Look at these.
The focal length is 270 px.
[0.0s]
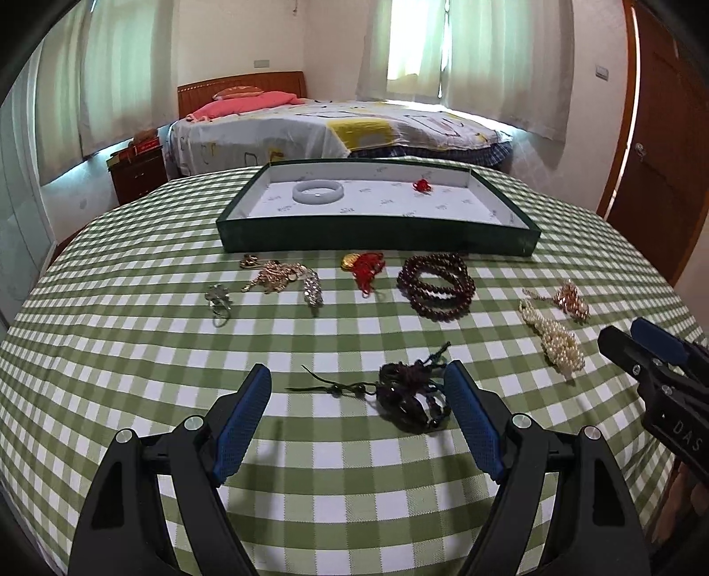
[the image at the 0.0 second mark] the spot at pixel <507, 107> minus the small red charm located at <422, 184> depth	80.5 centimetres
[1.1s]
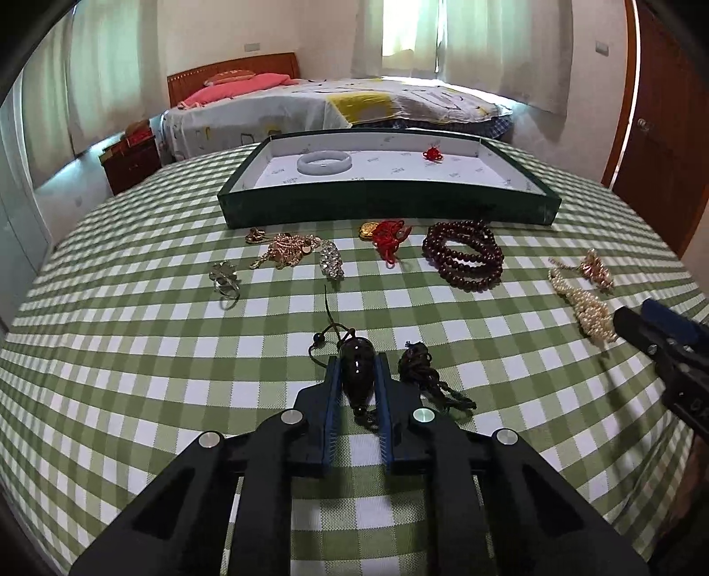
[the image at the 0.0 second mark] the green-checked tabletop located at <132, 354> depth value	14.8 centimetres
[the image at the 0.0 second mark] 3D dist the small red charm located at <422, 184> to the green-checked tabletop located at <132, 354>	39.4 centimetres
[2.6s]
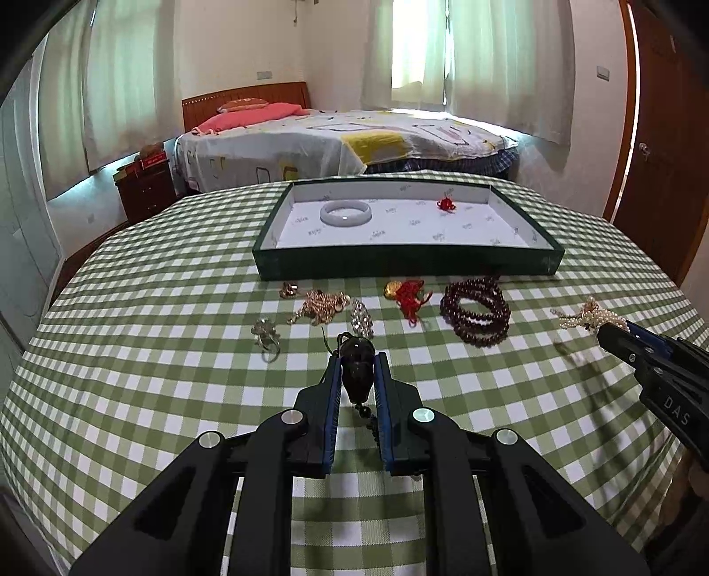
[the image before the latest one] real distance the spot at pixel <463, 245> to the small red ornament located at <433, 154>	20.1 centimetres
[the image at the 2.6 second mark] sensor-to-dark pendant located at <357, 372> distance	11.2 centimetres
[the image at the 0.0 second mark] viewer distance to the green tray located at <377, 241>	24.4 centimetres
